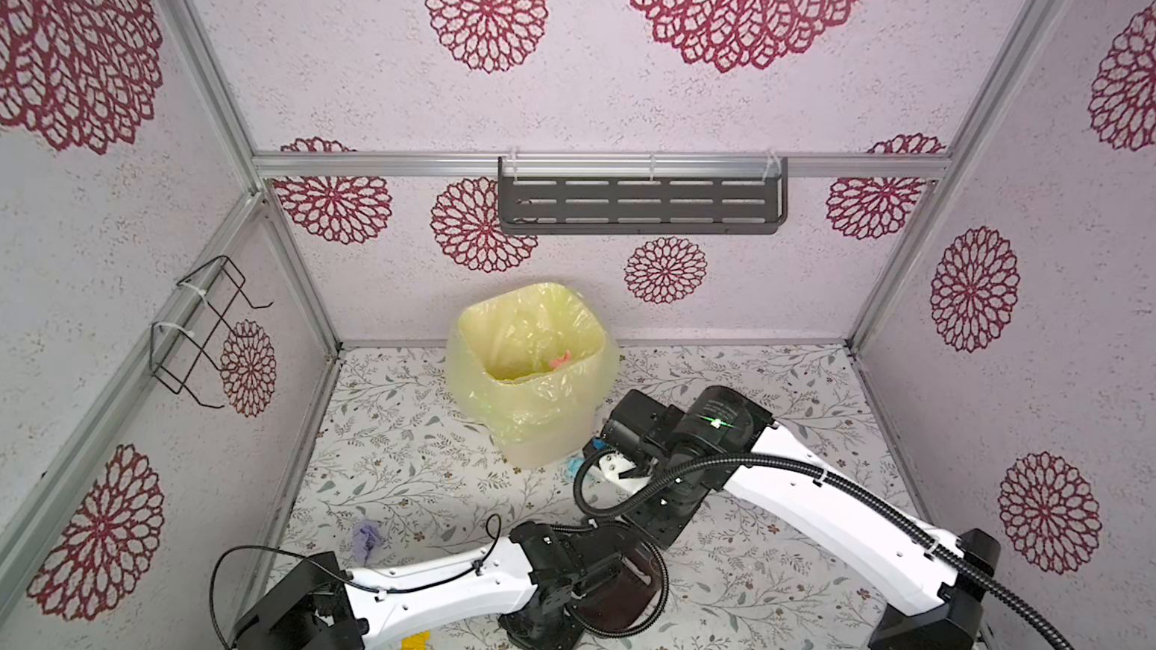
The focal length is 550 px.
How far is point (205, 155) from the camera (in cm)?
84.7
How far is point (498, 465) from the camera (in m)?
1.042
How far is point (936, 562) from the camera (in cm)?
43.3
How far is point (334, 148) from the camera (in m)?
0.932
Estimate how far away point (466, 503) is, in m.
0.986
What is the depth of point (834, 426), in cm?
110.2
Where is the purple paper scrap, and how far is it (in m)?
(367, 537), 0.929 m
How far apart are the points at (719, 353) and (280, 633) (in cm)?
99.9
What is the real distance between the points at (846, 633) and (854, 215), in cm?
74.2
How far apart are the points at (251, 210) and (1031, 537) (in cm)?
132.2
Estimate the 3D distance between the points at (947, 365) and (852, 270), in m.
0.268
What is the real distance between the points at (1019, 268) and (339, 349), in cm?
127.3
